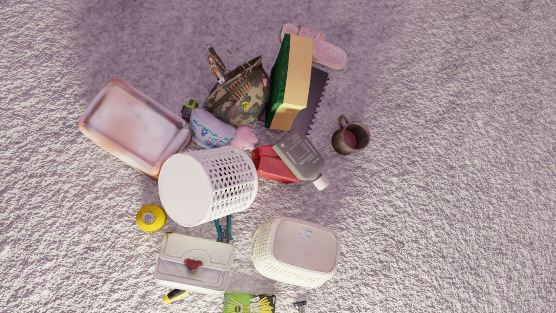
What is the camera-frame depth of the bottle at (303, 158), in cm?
106.4
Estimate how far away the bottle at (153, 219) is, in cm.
105.5
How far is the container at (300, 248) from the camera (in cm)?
113.5
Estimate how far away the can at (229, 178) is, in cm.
116.7
